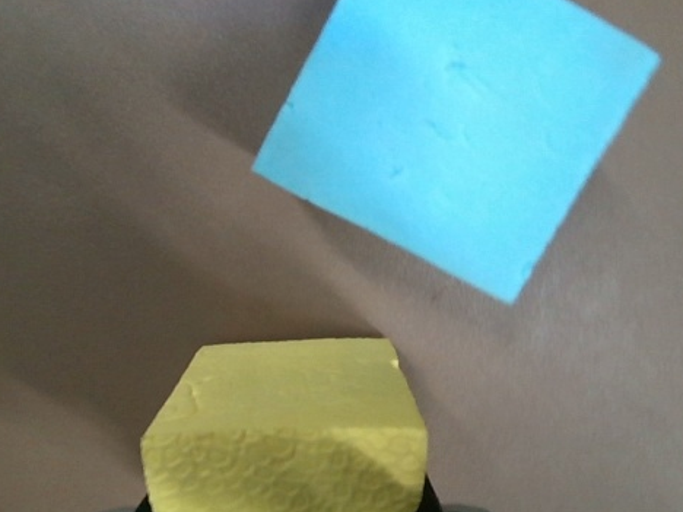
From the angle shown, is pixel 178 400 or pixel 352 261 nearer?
pixel 178 400

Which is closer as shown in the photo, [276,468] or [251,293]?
[276,468]

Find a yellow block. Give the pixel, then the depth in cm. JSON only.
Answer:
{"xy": [285, 474], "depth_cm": 11.4}

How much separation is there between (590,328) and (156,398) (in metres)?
0.139

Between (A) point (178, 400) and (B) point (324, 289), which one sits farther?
(B) point (324, 289)

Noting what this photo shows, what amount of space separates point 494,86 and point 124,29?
0.106 m

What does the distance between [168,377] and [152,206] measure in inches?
2.11

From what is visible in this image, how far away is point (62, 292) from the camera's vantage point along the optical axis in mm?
170

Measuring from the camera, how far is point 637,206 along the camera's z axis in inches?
6.83

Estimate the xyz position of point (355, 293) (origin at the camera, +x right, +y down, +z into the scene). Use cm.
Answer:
(0.4, 1.2, 17.4)

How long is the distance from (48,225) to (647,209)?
0.181 m

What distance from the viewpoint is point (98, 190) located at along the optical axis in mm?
165

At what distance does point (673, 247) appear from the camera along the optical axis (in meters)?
0.176

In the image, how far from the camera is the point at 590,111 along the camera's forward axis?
11.2 centimetres

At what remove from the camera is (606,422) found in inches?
7.32

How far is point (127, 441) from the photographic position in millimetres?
179

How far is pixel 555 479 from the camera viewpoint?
189mm

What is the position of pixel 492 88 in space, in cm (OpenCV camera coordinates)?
(3.0, -3.3, 11.1)

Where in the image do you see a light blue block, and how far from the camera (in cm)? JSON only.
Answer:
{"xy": [454, 155], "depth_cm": 11.4}
